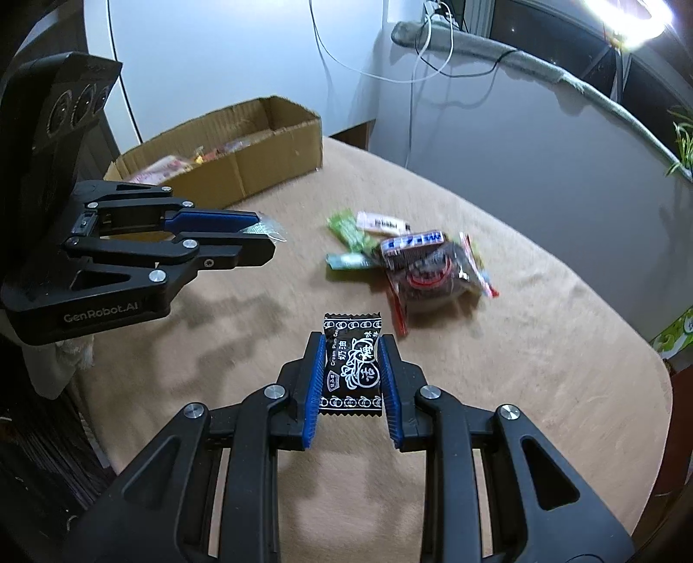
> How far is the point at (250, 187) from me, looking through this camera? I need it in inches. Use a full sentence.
The distance from the camera to the point at (250, 187) is 10.1 inches.
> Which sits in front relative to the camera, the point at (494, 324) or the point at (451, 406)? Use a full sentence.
Of the point at (494, 324) and the point at (451, 406), nearest the camera position is the point at (451, 406).
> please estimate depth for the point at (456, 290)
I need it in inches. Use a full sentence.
The z-distance from the camera to the point at (456, 290) is 6.6 inches.
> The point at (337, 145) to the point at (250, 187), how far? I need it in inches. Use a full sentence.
The point at (250, 187) lies at a distance from the point at (337, 145) of about 5.6 inches.
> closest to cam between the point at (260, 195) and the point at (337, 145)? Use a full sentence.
In this photo, of the point at (260, 195) and the point at (337, 145), the one closer to the camera is the point at (260, 195).
